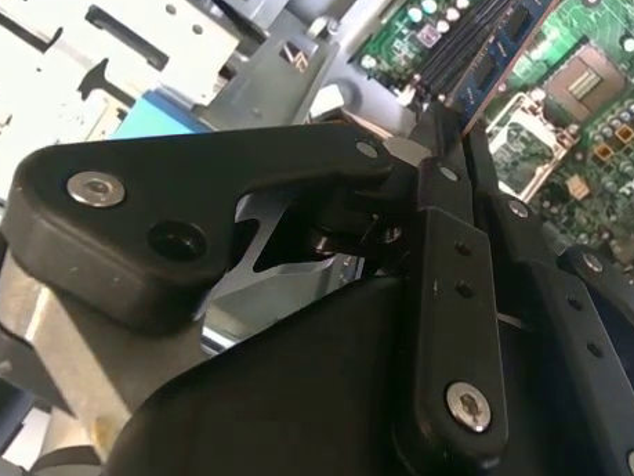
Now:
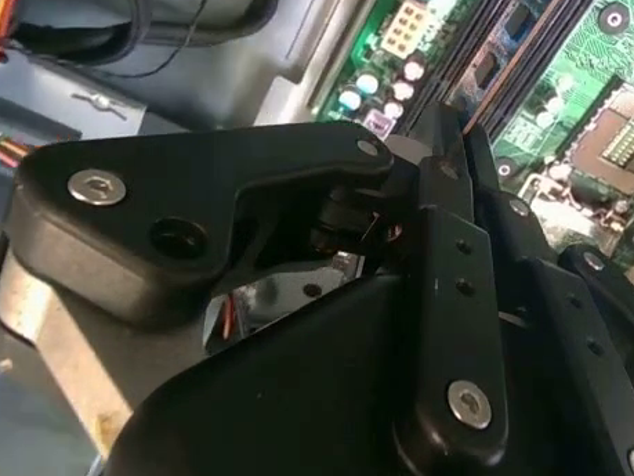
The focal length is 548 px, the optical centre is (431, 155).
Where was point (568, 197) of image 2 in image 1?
[539, 113]
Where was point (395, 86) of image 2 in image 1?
[448, 11]
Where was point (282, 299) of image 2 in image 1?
hidden
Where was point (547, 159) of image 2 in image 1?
[531, 85]
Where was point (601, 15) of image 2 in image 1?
out of view
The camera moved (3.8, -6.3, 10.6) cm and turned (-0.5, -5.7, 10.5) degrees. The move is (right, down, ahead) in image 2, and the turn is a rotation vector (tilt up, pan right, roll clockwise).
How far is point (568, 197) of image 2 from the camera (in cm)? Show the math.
Same point in image 1: (539, 113)
Lens distortion: small
With the camera's turn undone = (539, 113) rotated by (0.5, 5.7, -10.5) degrees = (587, 83)
Shift in y = 83 − 197 = -114 px
Pixels from centre = 83 − 155 = -72 px
Depth = (focal length × move down − pixels from centre × move ahead) ÷ shift = (548 × (-6.3) − (-72) × 10.6) ÷ (-114) = (-3452.4 − (-763.2)) ÷ (-114) = -2689.2 ÷ (-114) = 23.6 cm
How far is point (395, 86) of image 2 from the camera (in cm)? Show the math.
Same point in image 1: (448, 11)
Lens distortion: small
With the camera's turn undone = (448, 11) rotated by (0.5, 5.7, -10.5) degrees = (475, -1)
Shift in y = -1 − 86 = -87 px
Pixels from centre = -1 − 155 = -156 px
Depth = (focal length × move down − pixels from centre × move ahead) ÷ shift = (548 × (-6.3) − (-156) × 10.6) ÷ (-87) = (-3452.4 − (-1653.6)) ÷ (-87) = -1798.8 ÷ (-87) = 20.7 cm
